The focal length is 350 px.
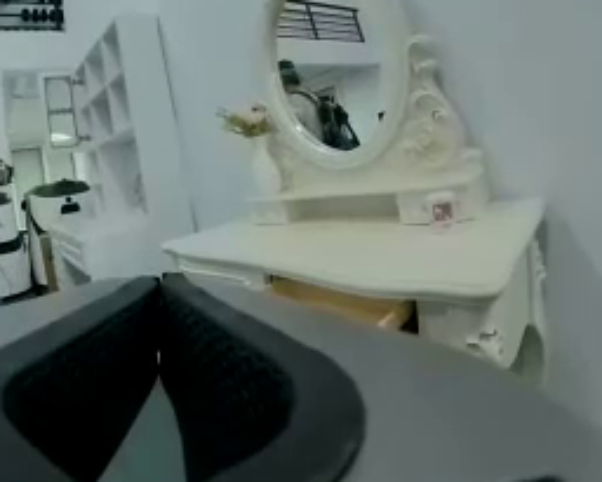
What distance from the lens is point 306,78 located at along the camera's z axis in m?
1.104

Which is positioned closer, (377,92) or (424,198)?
(424,198)

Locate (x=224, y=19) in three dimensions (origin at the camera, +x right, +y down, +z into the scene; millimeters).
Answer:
(-265, -885, 1247)

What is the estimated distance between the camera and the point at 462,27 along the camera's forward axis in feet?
2.573

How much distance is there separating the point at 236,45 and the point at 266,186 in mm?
592

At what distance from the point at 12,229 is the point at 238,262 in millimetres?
2363

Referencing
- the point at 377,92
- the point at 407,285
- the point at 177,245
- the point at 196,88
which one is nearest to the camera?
the point at 407,285

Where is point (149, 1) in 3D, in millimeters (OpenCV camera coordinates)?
(-791, -1325, 1558)

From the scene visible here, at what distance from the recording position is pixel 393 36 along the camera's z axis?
840mm

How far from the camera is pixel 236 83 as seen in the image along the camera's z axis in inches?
52.37

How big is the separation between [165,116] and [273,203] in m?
0.903

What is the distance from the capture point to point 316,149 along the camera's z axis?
1.133m

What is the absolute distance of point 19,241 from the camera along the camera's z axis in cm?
225.6

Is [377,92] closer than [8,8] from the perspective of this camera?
Yes

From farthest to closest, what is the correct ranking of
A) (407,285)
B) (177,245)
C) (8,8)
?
1. (8,8)
2. (177,245)
3. (407,285)

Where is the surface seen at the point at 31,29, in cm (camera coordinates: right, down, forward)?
(-271.4, -205.6, 248.1)

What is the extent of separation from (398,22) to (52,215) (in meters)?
2.684

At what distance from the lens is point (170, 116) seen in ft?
5.464

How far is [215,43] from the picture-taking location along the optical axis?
52.43 inches

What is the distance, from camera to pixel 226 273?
94.4 centimetres

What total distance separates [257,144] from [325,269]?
621 millimetres

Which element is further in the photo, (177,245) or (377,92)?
(177,245)

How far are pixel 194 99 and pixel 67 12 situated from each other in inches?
104.16
